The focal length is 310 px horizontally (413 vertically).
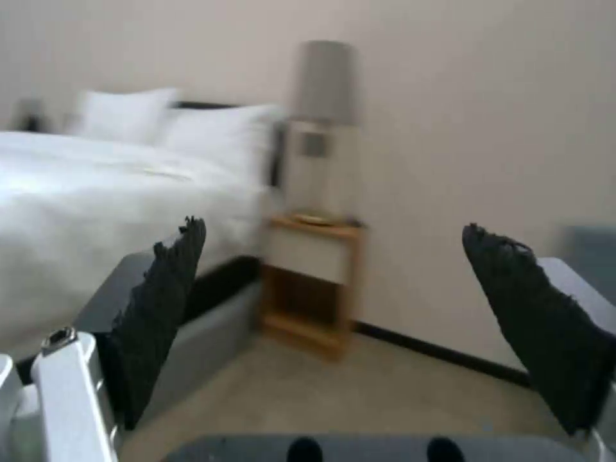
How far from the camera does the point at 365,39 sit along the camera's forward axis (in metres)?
1.542

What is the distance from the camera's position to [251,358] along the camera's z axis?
4.328 ft

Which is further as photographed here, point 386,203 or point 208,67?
point 208,67

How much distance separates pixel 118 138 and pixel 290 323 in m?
1.288

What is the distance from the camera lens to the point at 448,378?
53.96 inches

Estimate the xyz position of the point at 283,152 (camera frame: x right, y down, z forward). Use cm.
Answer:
(-14.2, -33.7, 174.3)

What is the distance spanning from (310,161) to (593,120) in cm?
121.0

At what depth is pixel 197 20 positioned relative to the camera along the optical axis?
6.170 feet

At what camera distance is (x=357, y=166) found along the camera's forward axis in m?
1.608

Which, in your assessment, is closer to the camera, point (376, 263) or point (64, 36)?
point (376, 263)

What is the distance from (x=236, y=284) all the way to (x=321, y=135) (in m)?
0.752

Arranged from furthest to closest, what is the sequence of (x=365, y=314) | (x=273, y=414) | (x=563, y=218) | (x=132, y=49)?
(x=132, y=49), (x=365, y=314), (x=563, y=218), (x=273, y=414)

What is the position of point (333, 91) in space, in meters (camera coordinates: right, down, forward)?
(0.103, -0.447, 1.314)

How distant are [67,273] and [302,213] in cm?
95.0

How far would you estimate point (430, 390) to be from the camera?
128.3 centimetres

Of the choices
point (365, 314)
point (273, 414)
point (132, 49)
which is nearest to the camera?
point (273, 414)

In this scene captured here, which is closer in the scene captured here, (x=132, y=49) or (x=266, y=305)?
(x=266, y=305)

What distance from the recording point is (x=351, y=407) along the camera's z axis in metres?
1.134

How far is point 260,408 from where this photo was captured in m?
1.073

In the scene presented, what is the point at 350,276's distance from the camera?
1399 mm

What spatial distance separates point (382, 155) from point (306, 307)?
702mm

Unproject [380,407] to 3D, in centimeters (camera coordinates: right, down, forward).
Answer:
(26.6, 48.7, 116.0)

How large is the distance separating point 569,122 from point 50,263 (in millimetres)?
1746
